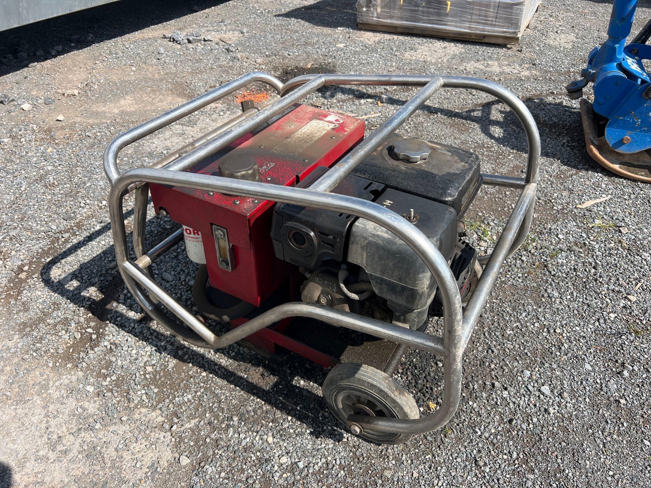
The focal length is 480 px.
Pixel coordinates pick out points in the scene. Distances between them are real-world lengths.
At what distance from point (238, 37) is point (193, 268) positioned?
4.04 meters

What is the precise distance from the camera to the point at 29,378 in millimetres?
2291

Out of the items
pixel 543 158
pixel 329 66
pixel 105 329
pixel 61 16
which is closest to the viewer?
pixel 105 329

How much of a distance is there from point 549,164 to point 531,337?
1.86m

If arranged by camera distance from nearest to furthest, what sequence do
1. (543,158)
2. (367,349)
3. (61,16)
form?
(367,349)
(543,158)
(61,16)

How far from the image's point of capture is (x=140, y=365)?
2355 mm

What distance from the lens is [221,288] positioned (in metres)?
2.14

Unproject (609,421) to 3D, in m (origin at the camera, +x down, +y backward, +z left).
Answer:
(0.79, -2.14, -1.26)

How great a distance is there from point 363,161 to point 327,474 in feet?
4.20

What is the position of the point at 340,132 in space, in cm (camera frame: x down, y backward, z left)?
(-50, -215, -7)

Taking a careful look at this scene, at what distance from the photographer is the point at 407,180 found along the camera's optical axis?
71.8 inches

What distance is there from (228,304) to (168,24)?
213 inches

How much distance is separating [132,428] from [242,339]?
2.02 ft

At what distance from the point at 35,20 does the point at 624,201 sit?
5598mm

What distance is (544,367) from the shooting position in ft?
7.74

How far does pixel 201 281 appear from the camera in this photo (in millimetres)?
2385

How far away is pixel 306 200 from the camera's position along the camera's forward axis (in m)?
1.38

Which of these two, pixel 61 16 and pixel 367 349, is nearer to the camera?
pixel 367 349

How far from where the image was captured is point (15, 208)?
3.29m

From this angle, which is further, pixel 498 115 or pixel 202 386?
pixel 498 115

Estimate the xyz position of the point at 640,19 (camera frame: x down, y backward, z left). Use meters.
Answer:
(-3.22, -6.91, -4.51)

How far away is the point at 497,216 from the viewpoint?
3295mm

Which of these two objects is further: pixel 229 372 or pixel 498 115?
pixel 498 115
